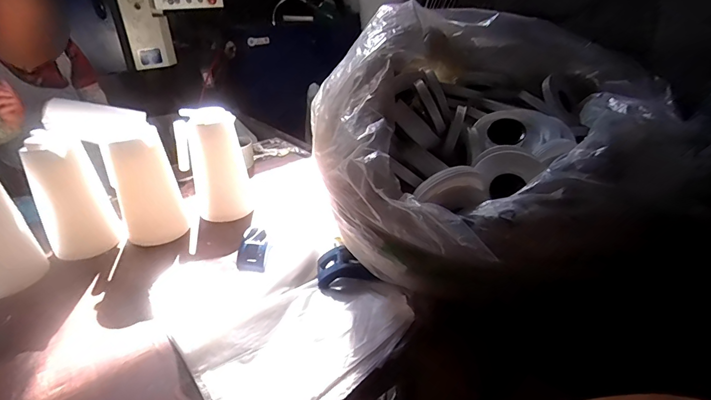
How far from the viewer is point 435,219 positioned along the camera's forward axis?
21.44 inches

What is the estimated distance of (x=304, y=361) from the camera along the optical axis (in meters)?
0.576

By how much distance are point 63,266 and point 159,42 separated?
5.449 ft

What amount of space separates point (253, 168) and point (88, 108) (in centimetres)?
50.5

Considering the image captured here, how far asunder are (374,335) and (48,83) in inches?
54.11

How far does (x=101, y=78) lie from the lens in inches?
80.34

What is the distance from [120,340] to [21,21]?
113.0 centimetres

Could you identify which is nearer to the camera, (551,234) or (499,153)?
(551,234)

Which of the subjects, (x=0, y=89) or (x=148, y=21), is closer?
(x=0, y=89)

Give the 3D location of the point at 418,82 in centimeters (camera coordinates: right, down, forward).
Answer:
(12.7, -23.7, 80.2)

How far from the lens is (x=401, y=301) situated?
2.103 feet

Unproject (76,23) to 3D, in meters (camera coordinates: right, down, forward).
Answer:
(-1.324, -0.836, 1.892)

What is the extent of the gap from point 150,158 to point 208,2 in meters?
1.705

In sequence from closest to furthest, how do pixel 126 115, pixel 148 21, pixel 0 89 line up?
1. pixel 0 89
2. pixel 126 115
3. pixel 148 21

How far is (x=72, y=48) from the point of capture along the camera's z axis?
133.2 centimetres

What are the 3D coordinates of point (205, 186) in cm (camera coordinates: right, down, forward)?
(-34.9, -3.2, 93.1)

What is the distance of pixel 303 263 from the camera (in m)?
0.766

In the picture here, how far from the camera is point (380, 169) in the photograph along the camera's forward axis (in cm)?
57.3

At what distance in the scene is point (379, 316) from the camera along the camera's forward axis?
0.636 m

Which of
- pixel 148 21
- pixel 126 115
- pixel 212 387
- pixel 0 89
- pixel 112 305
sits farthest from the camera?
pixel 148 21

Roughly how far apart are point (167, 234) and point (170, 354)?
0.345 m

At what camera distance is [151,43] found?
81.22 inches

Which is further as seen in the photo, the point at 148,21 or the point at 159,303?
the point at 148,21
